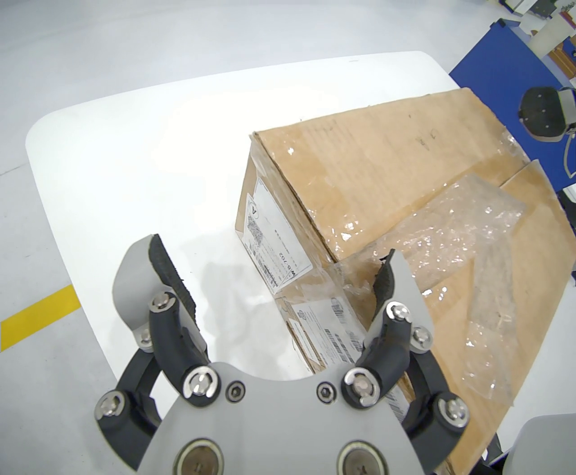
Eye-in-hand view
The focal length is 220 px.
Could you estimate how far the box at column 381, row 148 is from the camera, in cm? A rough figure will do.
16 cm from the camera.
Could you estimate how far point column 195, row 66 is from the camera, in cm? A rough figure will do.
122 cm from the camera.
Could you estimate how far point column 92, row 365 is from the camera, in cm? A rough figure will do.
71 cm from the camera.
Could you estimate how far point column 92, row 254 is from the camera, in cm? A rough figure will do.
23 cm from the camera.
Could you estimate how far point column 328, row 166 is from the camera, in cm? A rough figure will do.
14 cm from the camera.
